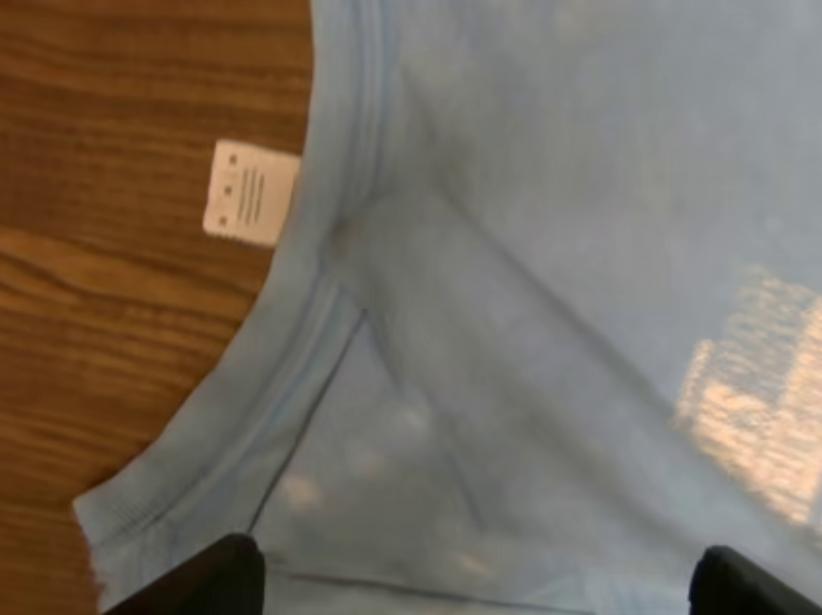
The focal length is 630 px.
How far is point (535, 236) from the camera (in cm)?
18.8
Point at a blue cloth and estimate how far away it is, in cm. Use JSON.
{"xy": [676, 311], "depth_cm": 19.5}
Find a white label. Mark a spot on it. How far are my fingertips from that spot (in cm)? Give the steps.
Where the fingertips would meet: pixel (475, 569), depth ≈ 9.5 cm
White label: pixel (255, 172), depth ≈ 17.8 cm
Forward = object depth - fingertip depth = 17.8 - 9.5 = 8.3 cm
Right of the fingertips ≈ -6.3 cm
Down from the fingertips ≈ -8.4 cm
Total distance = sqrt(forward^2 + right^2 + down^2) = sqrt(8.3^2 + (-6.3)^2 + (-8.4)^2) = 13.4 cm
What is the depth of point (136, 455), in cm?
18.5
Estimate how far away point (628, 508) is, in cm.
20.1
